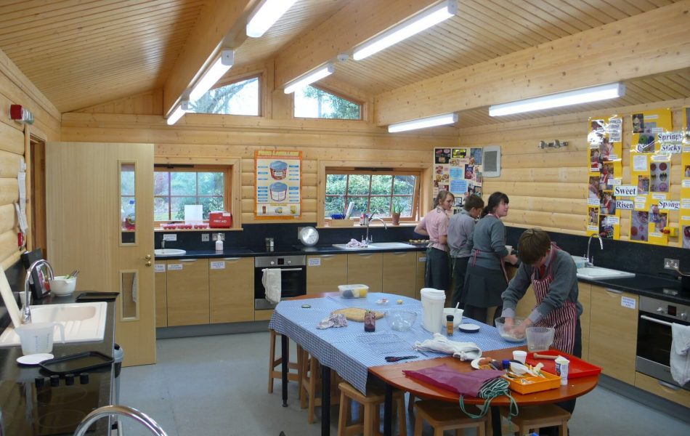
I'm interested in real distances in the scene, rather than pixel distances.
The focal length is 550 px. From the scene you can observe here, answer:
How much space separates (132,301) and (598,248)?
4853 millimetres

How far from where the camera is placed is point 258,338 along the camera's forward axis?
6.55m

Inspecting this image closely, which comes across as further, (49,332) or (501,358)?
(501,358)

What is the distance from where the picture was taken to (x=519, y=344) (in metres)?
3.51

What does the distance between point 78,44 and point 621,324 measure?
15.9 ft

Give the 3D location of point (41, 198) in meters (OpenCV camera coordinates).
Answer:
(-2.94, -0.19, 5.30)

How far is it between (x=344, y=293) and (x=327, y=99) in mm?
3622

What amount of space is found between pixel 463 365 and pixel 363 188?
512 centimetres

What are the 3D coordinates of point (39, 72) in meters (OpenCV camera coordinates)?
(-2.23, -1.06, 4.00)

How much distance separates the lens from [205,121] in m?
6.94

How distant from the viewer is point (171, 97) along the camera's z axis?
225 inches

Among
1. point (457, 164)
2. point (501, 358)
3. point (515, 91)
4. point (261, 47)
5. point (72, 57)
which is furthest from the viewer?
point (457, 164)

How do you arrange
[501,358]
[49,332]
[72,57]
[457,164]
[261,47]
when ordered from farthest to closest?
[457,164] > [261,47] > [72,57] > [501,358] > [49,332]

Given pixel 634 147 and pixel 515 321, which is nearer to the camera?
pixel 515 321

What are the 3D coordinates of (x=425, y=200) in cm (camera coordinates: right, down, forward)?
(120, -27, 820)

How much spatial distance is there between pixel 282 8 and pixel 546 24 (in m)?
2.74

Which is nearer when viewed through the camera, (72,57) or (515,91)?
(72,57)

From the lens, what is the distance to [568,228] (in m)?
6.16

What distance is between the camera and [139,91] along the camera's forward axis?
6559 mm

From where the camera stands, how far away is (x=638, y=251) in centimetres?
535

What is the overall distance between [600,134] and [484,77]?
1.39 meters

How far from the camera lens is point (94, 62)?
425 cm

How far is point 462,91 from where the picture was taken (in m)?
5.79
